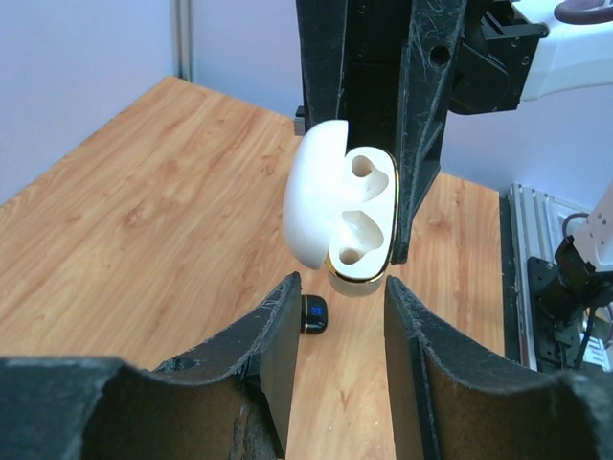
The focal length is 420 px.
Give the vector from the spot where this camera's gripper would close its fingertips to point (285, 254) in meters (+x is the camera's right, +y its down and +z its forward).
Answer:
(-0.042, 0.017, 0.457)

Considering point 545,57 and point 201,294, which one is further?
point 201,294

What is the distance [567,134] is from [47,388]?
888 millimetres

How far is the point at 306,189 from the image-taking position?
123 mm

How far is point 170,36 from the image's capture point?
32.06 inches

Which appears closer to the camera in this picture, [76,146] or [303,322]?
[303,322]

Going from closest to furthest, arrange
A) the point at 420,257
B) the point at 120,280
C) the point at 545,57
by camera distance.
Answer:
the point at 545,57 → the point at 120,280 → the point at 420,257

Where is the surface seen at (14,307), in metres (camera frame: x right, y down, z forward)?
(-0.323, 0.086, 0.490)

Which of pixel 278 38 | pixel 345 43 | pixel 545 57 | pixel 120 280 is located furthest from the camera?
pixel 278 38

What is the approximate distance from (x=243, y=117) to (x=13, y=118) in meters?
0.367

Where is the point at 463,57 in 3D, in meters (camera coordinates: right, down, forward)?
(0.097, -0.106, 0.248)

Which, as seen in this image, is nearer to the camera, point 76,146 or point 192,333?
point 192,333

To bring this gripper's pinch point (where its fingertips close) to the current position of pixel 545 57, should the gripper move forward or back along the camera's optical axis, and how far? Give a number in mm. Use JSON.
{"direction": "forward", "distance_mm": 118}

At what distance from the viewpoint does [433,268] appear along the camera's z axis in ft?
2.086

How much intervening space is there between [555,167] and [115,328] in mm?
809

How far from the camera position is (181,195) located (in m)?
0.647

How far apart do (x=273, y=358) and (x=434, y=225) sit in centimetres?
66.2

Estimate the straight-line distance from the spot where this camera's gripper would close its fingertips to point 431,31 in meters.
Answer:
0.101

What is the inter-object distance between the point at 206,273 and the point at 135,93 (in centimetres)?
41.2

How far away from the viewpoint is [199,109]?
0.804m

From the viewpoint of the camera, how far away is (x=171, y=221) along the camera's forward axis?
2.004ft

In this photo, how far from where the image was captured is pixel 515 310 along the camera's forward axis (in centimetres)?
60.8

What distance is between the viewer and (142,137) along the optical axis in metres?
0.720

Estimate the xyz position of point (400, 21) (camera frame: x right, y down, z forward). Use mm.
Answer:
(40, -89, 173)

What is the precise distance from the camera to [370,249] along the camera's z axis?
0.131 metres

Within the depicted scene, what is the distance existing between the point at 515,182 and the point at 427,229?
288 millimetres

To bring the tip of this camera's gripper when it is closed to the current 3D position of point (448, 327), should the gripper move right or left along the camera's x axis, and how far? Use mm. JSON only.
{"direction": "right", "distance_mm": 20}
